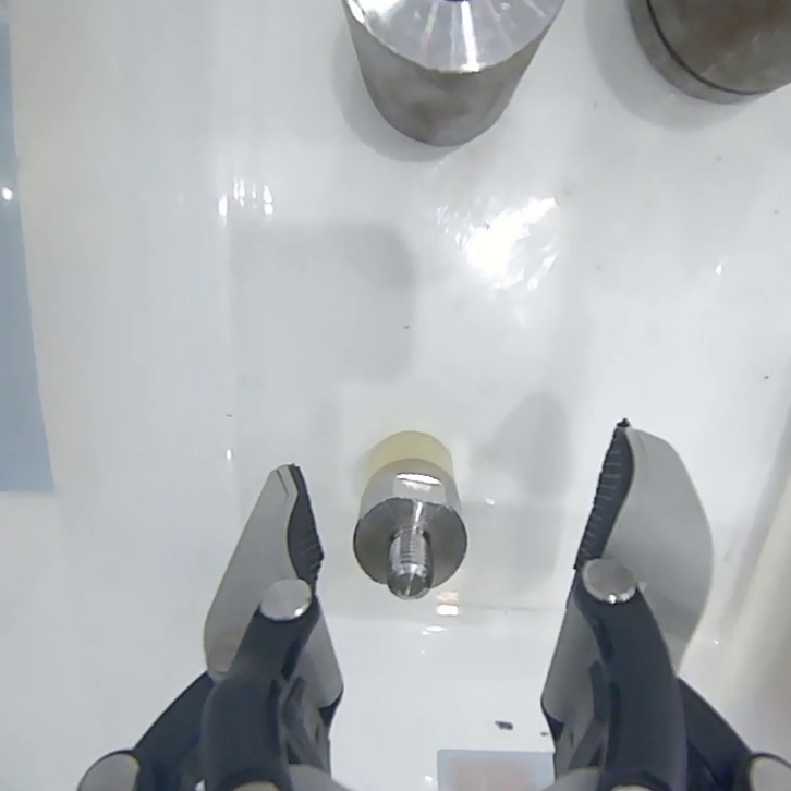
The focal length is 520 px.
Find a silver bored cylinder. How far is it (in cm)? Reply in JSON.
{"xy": [447, 10], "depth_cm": 7.5}
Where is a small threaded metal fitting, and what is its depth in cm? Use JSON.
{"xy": [409, 542], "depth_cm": 11.0}
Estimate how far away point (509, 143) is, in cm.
12.6
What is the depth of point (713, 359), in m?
0.149
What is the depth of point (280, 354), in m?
0.141
